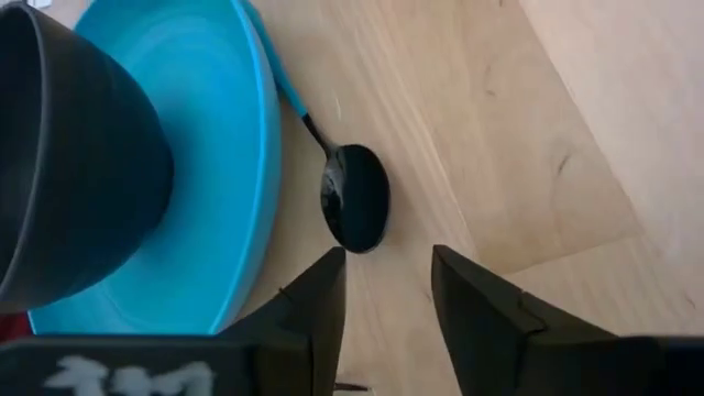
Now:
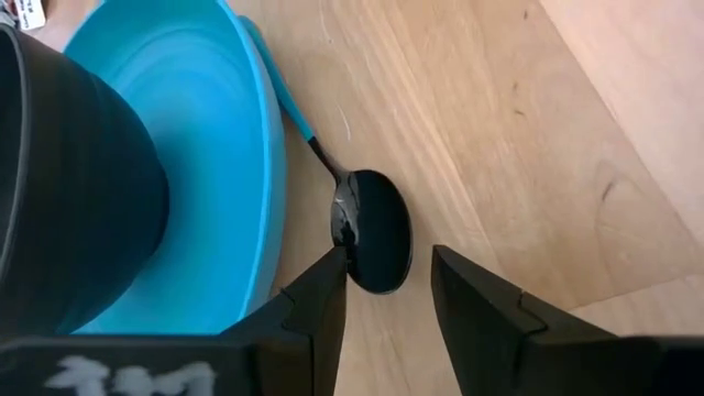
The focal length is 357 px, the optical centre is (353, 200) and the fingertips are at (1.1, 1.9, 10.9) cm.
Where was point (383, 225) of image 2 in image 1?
[364, 192]
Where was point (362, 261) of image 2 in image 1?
[346, 226]
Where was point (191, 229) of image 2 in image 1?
[193, 201]
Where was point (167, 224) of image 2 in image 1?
[171, 196]
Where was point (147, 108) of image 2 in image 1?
[154, 85]
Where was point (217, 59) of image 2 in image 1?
[220, 41]
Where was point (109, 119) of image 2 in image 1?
[119, 97]
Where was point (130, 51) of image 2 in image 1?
[138, 31]
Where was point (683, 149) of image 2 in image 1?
[627, 125]
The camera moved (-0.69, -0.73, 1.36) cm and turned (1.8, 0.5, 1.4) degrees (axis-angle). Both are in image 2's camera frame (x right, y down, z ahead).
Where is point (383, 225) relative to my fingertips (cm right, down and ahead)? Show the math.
Match in image 1: (364, 192)
Lens distortion: small
Without the rotation = (364, 192) rotated by (-1.8, -0.5, -1.4) degrees = (361, 203)
Shift in x = 361 - 383 = -22 px
Pixels from centre = 361 - 353 = 8 px
Depth = (focal length * move right - pixels from centre * move ahead) / shift = (357 * (-0.69) - 8 * 1.36) / (-22) = (-246.33 - 10.88) / (-22) = -257.21 / (-22) = 11.7 cm
Right of the camera = (x - centre x) * depth / focal length = (383 - 353) * 11.7 / 357 = 1.0 cm
Down from the camera = (y - centre y) * depth / focal length = (225 - 200) * 11.7 / 357 = 0.8 cm
Offset = (right, down, depth) - fingertips = (1.0, 0.8, 11.7) - (1.1, 1.9, 10.9) = (-0.1, -1.1, 0.8) cm
Would closing now pinch that exact spot? maybe
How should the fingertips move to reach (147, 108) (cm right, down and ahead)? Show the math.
Match in image 1: (154, 85)
Lens distortion: small
Without the rotation = (154, 85) rotated by (-1.8, -0.5, -1.4) degrees = (149, 102)
Shift in y = 102 - 108 = -6 px, too small to triangulate
Estimated depth: about 22.4 cm
Right of the camera = (x - centre x) * depth / focal length = (147 - 353) * 22.4 / 357 = -12.9 cm
Down from the camera = (y - centre y) * depth / focal length = (108 - 200) * 22.4 / 357 = -5.8 cm
Offset = (right, down, depth) - fingertips = (-12.9, -5.8, 22.4) - (1.1, 1.9, 10.9) = (-14.0, -7.7, 11.5) cm
Would closing now pinch that exact spot? no
